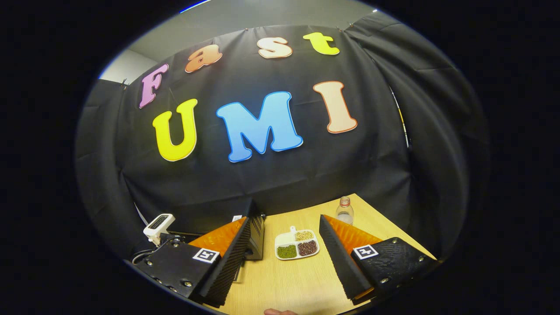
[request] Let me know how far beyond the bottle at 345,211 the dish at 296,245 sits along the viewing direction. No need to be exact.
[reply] around 6 cm
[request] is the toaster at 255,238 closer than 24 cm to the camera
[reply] no
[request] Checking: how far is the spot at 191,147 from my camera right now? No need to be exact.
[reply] around 55 cm
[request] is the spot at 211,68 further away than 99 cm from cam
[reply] no
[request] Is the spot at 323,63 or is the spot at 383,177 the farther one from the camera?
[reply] the spot at 383,177
